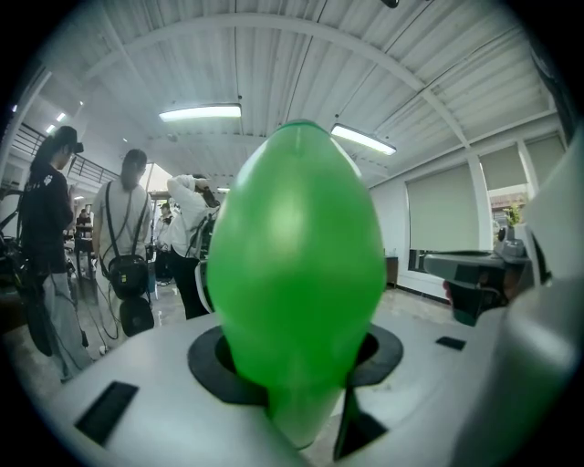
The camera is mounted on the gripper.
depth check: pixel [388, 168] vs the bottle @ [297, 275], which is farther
pixel [388, 168]

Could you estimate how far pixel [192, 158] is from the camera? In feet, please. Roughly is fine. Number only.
9

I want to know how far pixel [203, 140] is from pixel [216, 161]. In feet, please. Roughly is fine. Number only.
4

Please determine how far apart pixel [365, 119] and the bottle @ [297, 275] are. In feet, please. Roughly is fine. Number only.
9

